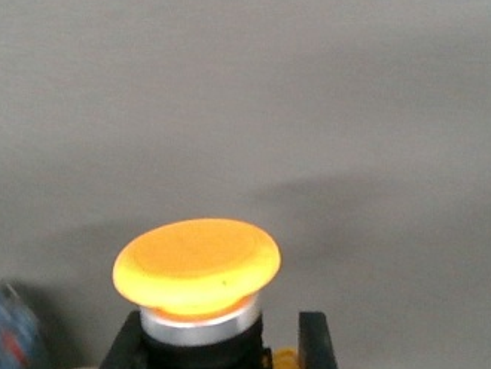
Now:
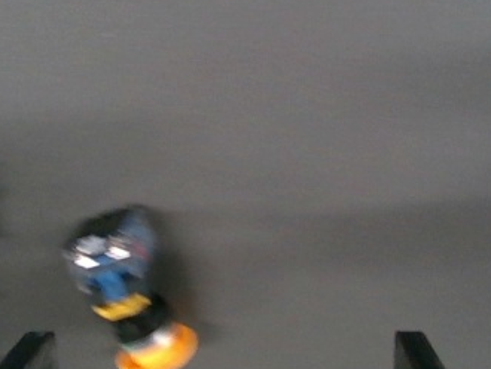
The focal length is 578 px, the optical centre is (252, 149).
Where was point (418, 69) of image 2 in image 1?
[354, 71]
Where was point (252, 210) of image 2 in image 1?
hidden
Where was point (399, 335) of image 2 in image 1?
on the gripper
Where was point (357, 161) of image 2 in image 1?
[289, 197]
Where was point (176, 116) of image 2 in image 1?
[43, 161]
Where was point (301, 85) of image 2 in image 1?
[204, 106]
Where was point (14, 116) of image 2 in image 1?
out of view
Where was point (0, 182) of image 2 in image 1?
out of view
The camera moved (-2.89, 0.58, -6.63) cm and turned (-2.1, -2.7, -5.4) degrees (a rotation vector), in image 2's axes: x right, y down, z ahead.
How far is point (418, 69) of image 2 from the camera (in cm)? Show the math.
Same point in image 1: (354, 71)
Lens distortion: small
With the camera's turn undone = (354, 71) rotated by (2.1, 2.7, 5.4) degrees = (391, 60)
Disparity in x = 391 − 418 = -27 px
Pixels from centre = 391 − 252 = 139 px
Depth = (focal length × move right − pixels from centre × move ahead) ÷ disparity = (578 × (-2.89) − 139 × (-6.63)) ÷ (-27) = (-1670.42 − (-921.57)) ÷ (-27) = -748.85 ÷ (-27) = 27.7 cm
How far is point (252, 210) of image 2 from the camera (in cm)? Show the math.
Same point in image 1: hidden, so can't triangulate
Depth ≈ 29.4 cm
